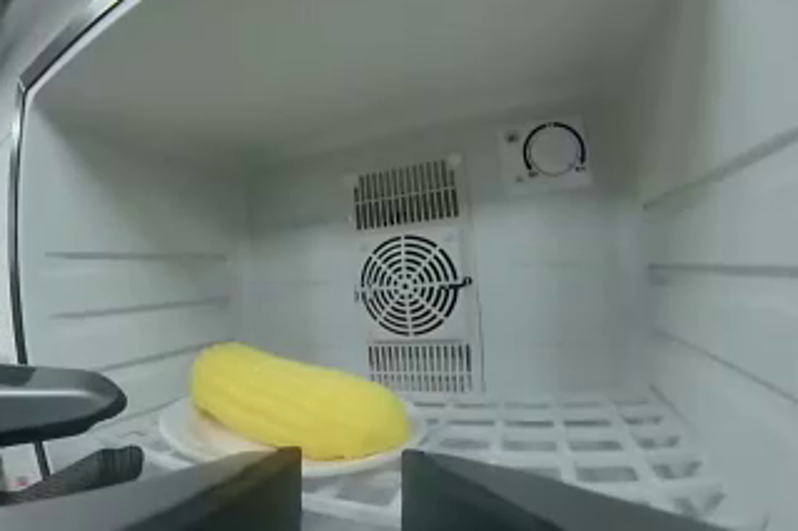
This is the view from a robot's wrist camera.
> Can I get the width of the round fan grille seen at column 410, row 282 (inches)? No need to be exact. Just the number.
3
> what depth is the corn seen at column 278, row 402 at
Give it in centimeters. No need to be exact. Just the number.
18
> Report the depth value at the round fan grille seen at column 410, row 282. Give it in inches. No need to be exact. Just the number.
12
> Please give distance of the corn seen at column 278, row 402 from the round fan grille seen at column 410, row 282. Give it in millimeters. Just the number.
159
